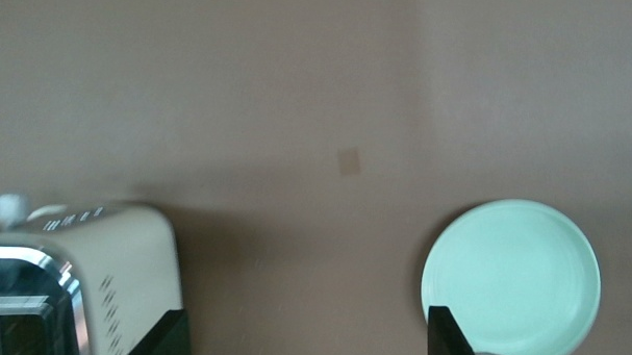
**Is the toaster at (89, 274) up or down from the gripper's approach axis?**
Shift down.

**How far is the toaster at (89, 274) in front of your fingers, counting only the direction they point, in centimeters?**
It's 15.4cm.

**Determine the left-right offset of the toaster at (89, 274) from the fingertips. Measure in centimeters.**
Roughly 18.9cm left.

